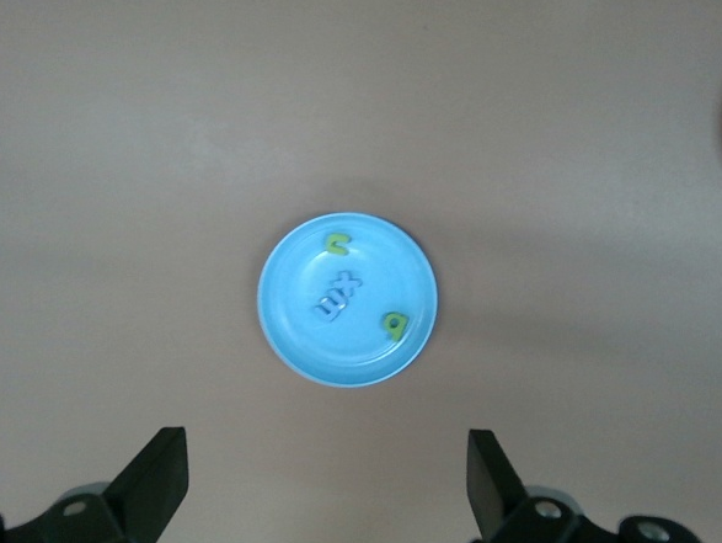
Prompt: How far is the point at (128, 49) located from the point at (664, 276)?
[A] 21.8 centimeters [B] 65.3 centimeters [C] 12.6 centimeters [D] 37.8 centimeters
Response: [B]

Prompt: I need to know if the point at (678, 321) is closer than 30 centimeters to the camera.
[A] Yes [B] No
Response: [B]

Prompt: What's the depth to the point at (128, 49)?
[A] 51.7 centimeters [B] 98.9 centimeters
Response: [A]

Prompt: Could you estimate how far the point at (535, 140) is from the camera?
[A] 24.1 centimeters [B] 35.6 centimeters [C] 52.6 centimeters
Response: [C]

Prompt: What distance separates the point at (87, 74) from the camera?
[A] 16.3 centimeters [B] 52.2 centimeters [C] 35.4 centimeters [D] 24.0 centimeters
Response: [B]

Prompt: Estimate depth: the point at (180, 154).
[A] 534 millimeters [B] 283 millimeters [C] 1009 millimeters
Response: [A]

